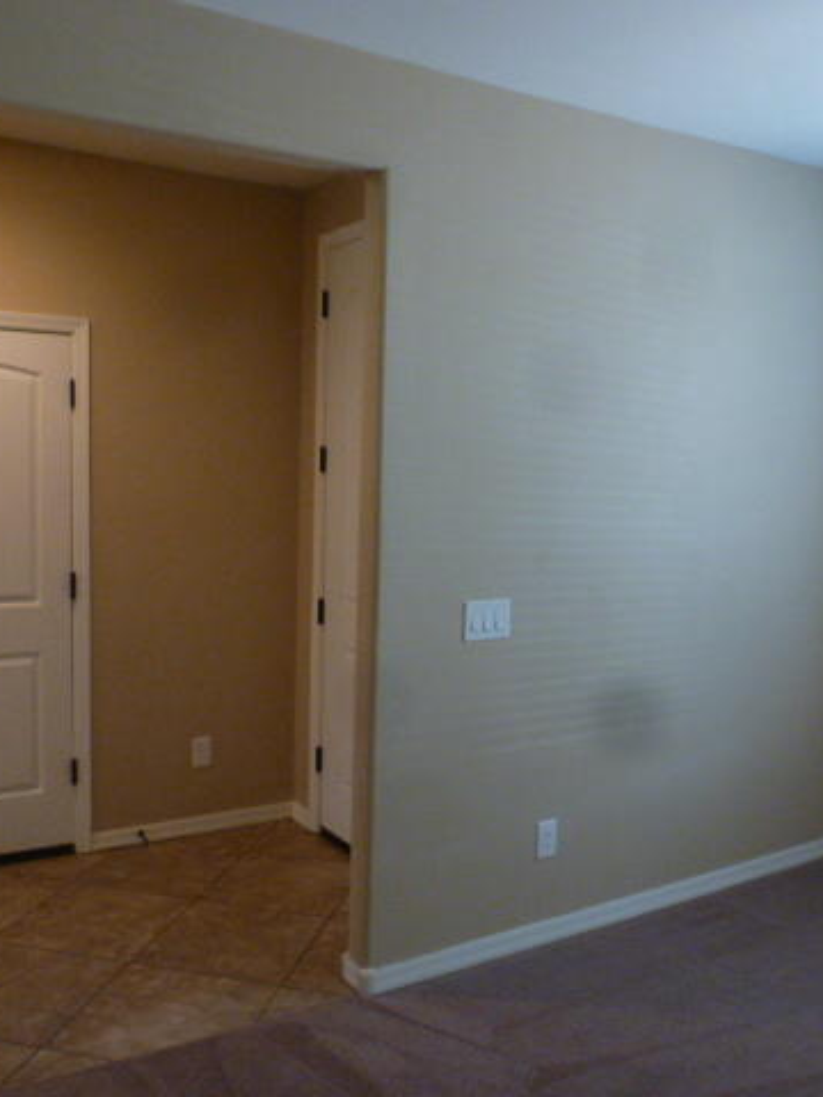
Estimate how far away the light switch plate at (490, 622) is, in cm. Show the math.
Edges: (462, 619), (512, 620)
True size: about 15.6 cm
Size in pixels = sqrt((512 - 462)^2 + (620 - 619)^2) = 50 px
Focal length: about 1010 px
Distance from the camera = focal length * true size / size in pixels = 1010 * 15.6 / 50 = 315.1 cm
